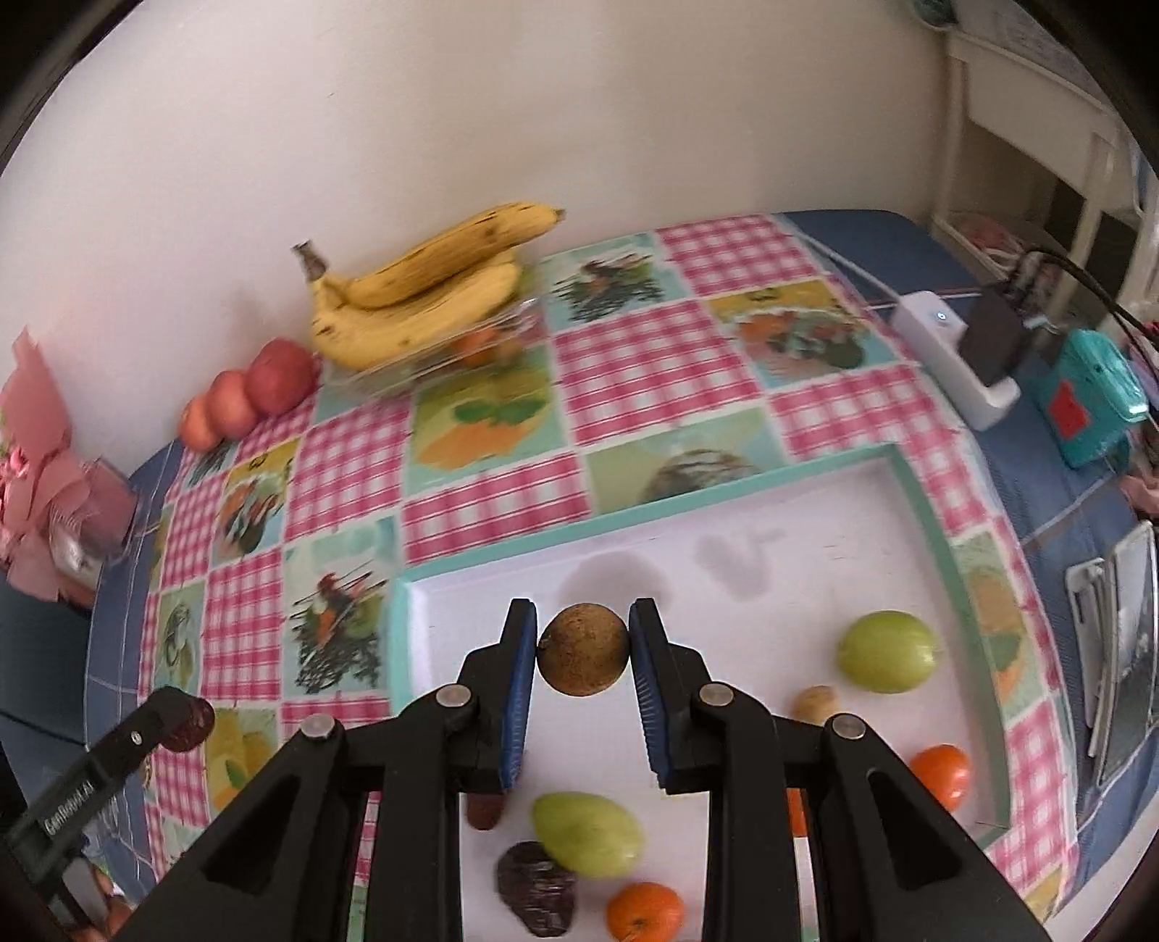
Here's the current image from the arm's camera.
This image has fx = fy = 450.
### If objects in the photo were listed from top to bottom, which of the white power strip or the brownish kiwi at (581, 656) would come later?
The brownish kiwi

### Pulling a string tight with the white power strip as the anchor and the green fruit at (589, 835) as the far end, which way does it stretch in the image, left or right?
Left

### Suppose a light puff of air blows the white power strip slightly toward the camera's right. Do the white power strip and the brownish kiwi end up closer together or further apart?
Further apart

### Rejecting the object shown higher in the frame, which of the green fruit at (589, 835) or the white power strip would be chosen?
The green fruit

